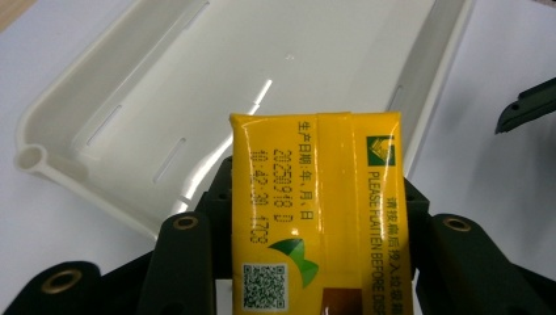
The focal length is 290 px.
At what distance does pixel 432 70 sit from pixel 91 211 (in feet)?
0.796

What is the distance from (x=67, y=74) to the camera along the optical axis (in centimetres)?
17.3

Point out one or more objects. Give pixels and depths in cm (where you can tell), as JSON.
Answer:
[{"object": "carton", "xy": [317, 210]}, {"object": "tray", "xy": [163, 99], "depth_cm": 21.0}]

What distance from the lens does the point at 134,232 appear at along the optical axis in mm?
175

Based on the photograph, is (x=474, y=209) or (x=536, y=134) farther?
(x=536, y=134)

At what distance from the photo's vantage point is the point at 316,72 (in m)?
0.222

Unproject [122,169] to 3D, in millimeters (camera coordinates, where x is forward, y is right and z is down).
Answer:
(190, -104, 8)

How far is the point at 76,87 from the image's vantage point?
7.14 inches

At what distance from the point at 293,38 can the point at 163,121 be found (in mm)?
122

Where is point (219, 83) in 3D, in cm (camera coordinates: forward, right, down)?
(21.6, -4.4, -5.6)

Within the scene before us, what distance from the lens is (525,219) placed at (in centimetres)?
18.8

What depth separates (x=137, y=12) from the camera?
19.7cm

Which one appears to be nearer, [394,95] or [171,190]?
[171,190]

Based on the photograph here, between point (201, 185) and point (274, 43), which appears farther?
point (274, 43)

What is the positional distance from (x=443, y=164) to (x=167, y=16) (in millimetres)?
237

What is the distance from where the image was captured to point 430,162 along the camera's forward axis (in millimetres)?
199

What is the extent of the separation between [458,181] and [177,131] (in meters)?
0.199

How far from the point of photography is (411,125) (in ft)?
0.583
